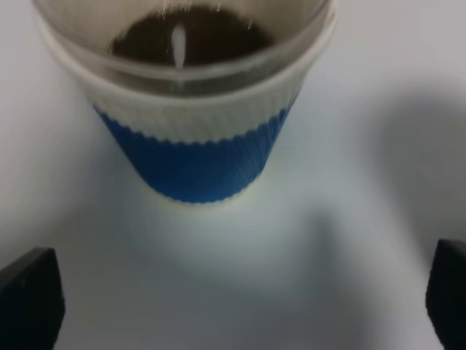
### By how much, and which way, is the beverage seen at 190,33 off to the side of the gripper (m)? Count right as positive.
-0.019

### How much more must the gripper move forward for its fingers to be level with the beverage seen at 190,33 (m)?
0.071

